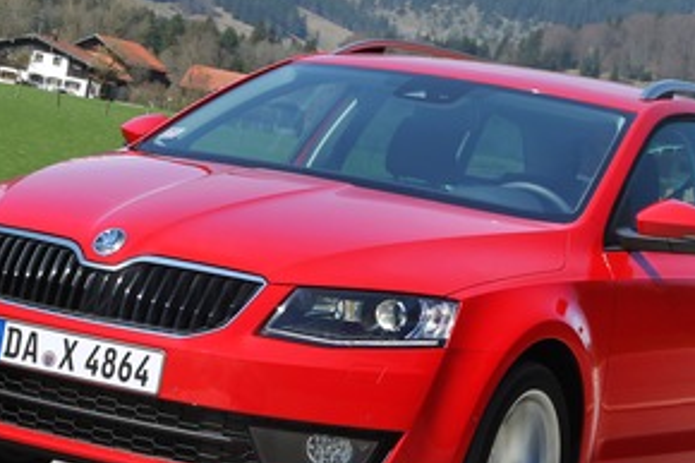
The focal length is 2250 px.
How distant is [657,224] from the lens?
7.35 metres

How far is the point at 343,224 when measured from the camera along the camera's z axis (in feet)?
21.9

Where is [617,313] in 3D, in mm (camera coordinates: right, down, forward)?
(862, 260, 7254)

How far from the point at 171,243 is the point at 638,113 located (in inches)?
88.8

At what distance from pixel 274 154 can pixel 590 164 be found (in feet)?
3.52

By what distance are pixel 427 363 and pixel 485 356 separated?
0.71ft

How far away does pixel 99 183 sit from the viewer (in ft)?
22.8

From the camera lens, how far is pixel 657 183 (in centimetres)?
791

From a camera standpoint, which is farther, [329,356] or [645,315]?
[645,315]

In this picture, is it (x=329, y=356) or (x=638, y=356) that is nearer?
(x=329, y=356)

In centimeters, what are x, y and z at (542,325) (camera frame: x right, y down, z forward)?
(58, 28, 674)

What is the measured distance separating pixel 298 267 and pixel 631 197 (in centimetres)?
173

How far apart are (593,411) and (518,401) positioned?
0.47 m

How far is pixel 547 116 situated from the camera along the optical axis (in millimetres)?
7904

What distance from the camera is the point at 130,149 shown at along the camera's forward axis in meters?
8.04

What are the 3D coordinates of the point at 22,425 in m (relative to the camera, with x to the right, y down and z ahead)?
(-0.96, 0.57, 6.59)

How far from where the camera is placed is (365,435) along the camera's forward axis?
636 cm

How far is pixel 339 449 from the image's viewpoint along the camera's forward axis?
6.38 metres

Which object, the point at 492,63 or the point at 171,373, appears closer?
the point at 171,373

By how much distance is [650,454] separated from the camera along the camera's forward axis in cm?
772

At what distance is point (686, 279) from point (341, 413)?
191 cm
